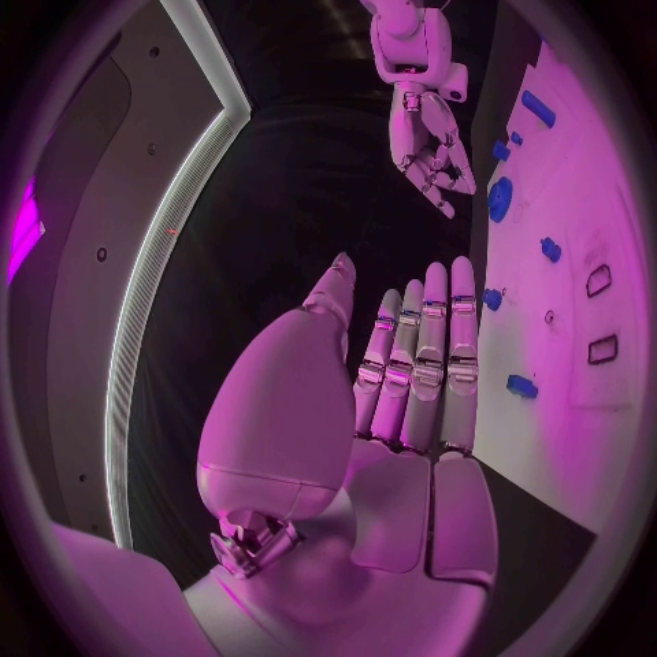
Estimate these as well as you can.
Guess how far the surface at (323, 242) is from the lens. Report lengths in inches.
It's roughly 25.2 in from the lens.
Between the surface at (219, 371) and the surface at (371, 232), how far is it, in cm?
Somewhere around 69.9 cm.
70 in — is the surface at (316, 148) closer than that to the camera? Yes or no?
Yes
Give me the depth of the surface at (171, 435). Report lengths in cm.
It's roughly 64.5 cm from the lens.
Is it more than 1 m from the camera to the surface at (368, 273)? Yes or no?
No
